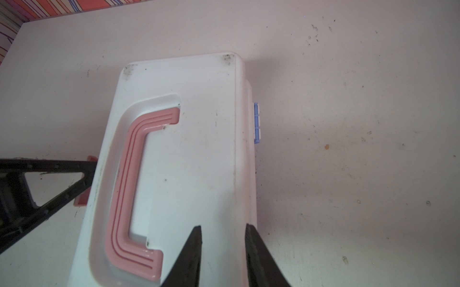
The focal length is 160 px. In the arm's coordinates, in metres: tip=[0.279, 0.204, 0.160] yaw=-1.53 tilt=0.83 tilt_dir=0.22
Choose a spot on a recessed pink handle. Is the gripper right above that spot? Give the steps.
Recessed pink handle: pixel (139, 260)
Spot straight below the gripper: (224, 229)
Error right in the image ~ -0.070 m
Error up in the image ~ -0.023 m
Image right, in the arm's axes = (cos(yaw), sin(yaw)) = (cos(-1.53), sin(-1.53)) = (0.041, -0.999)
Image up, in the arm's axes = (-sin(yaw), cos(yaw)) = (0.999, 0.041)
Move = error right * image right + error up * image up = -0.070 * (0.041, -0.999) + (-0.023) * (0.999, 0.041) = (-0.026, 0.069) m
Target = tip + move = (0.279, 0.204) + (-0.026, 0.069) = (0.253, 0.273) m
Length of the move = sqrt((-0.026)**2 + 0.069**2) = 0.074 m
Lined up (within 0.02 m)? 0.074 >= 0.02, so no
